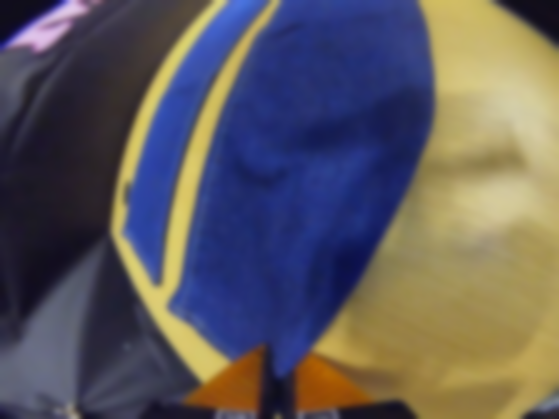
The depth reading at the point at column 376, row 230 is 0.100 m.
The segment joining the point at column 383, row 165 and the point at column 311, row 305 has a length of 0.085 m.
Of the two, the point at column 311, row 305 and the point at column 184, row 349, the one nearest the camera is the point at column 311, row 305.
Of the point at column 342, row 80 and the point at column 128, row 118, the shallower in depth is the point at column 342, row 80.
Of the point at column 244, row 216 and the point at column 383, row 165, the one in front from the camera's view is the point at column 383, row 165.
